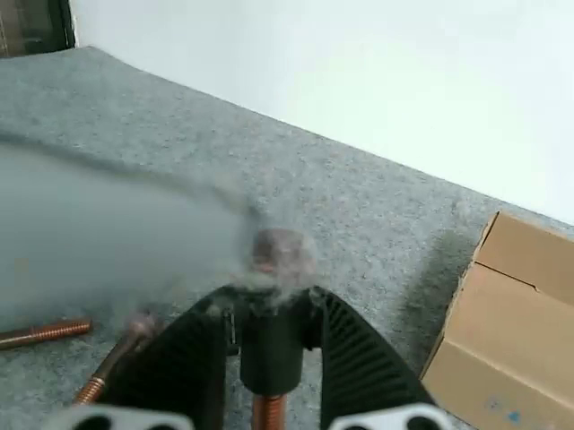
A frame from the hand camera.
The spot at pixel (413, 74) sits 42.7 cm from the camera.
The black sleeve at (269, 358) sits 11.5 cm from the camera.
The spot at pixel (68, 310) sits 25.0 cm from the camera.
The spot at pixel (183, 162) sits 41.5 cm from the camera.
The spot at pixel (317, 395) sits 22.6 cm from the camera.
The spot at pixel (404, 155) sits 47.2 cm from the camera.
